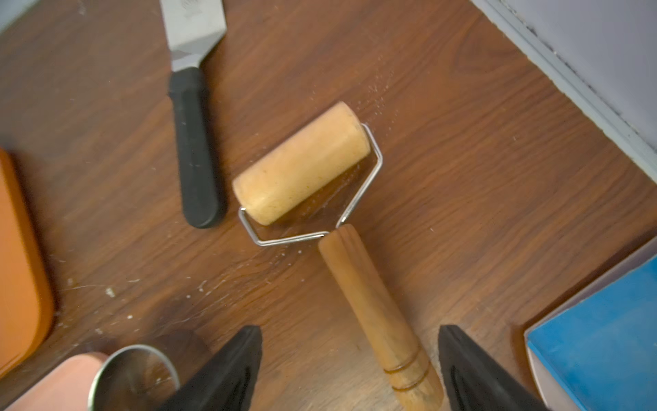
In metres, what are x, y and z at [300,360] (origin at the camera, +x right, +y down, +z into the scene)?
(-0.026, 0.108, 0.174)

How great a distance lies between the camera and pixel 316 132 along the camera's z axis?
16.2 centimetres

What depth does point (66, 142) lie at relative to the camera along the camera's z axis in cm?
24.0

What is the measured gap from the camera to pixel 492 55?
194 millimetres

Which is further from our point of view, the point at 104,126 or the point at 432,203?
the point at 104,126

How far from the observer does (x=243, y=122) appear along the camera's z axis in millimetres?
213

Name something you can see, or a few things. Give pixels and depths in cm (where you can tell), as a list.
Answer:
- wooden rolling pin (301, 163): 16.0 cm
- black-handled spatula (195, 142): 20.1 cm
- metal ring cutter (131, 373)

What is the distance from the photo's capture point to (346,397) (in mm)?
166

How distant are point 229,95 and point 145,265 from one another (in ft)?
0.534

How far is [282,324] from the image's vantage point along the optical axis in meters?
0.180

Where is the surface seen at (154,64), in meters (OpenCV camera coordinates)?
(-0.188, -0.138, 0.240)

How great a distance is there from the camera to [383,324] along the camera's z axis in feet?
0.460

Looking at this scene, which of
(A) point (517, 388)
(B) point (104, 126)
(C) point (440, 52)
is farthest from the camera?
(B) point (104, 126)

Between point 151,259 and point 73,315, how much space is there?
84mm

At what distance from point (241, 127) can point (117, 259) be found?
0.157 m

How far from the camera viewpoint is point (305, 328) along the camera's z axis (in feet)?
0.581

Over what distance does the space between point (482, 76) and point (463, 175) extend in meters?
0.081

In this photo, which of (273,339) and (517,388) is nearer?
(517,388)
